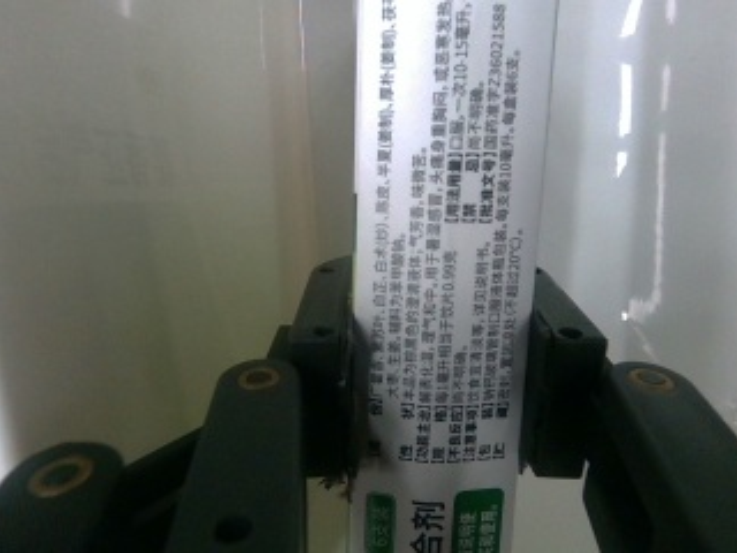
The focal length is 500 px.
<question>Range to the printed box at 452,173?</question>
<answer>approximately 7.7 cm</answer>
<question>I'd like the distance from the camera to the spot at 325,44.</question>
<answer>approximately 15.9 cm</answer>
<question>From the camera, how far is the spot at 450,199?</question>
<answer>approximately 7.8 cm</answer>
